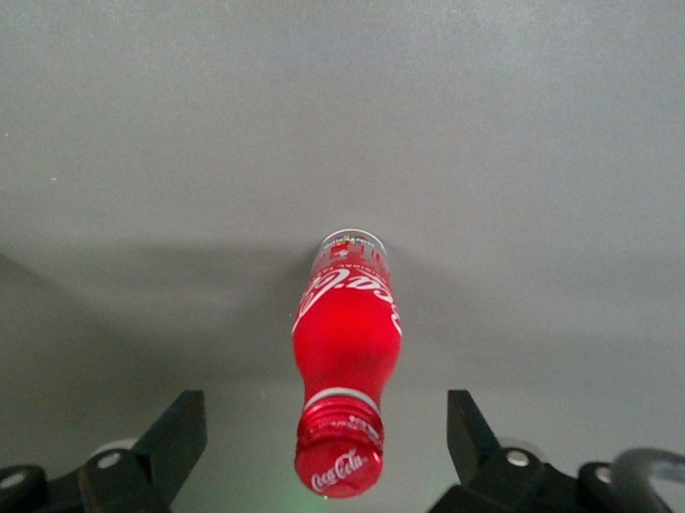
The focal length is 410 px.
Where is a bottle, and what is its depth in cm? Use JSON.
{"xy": [348, 328], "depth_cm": 16.9}
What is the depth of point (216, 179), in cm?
28.0
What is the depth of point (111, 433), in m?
0.35
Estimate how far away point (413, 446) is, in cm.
35.1
